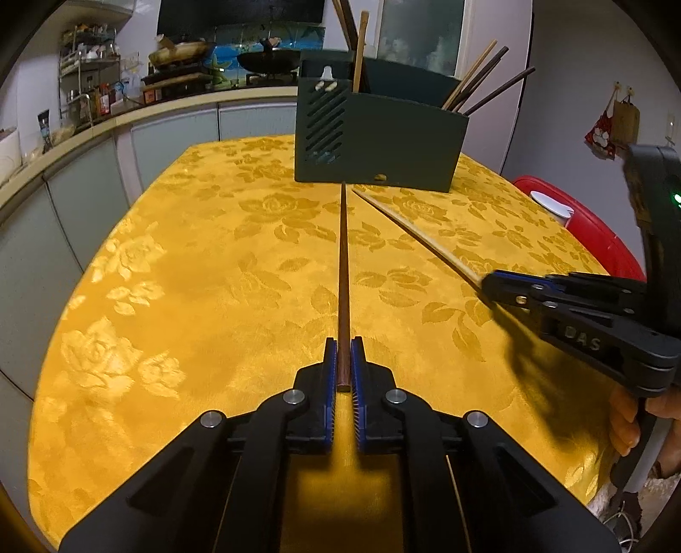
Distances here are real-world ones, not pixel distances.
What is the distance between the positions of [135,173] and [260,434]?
3.765 feet

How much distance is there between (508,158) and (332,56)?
2337 millimetres

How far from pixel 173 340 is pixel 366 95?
0.283 m

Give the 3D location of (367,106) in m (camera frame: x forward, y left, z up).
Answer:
(0.237, -0.030, 0.190)

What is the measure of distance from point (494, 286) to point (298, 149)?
0.244 m

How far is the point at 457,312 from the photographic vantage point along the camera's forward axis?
0.164 meters

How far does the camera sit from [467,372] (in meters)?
0.130

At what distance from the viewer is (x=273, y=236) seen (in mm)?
208

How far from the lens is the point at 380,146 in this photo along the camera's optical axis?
27.3 centimetres

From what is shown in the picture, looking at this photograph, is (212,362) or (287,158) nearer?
(212,362)

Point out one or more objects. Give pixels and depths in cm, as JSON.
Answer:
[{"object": "dark brown chopstick", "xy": [342, 272], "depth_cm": 18.2}, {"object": "dark green utensil holder", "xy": [383, 149], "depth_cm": 27.6}, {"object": "yellow floral tablecloth", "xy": [212, 272], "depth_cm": 17.0}]

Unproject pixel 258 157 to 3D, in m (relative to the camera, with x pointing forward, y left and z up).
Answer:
(0.364, 0.128, 0.195)

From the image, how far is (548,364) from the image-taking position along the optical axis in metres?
0.134

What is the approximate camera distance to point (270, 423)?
68mm

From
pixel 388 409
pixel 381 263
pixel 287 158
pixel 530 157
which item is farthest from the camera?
pixel 530 157

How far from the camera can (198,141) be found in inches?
29.89

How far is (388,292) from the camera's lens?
17.2cm

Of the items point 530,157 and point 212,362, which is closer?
point 212,362
